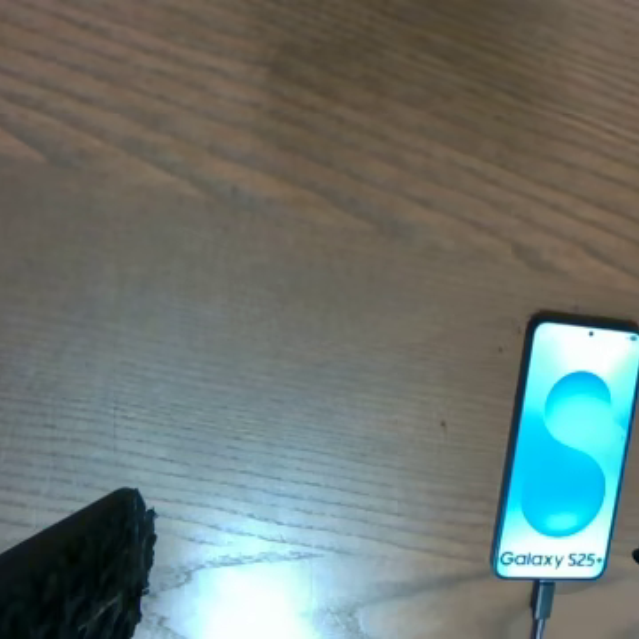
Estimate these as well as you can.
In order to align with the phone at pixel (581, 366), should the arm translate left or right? right
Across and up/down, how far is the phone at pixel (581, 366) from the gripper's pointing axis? right: 10.4 centimetres, then down: 10.0 centimetres
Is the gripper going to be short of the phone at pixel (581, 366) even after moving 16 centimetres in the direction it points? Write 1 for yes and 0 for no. 1
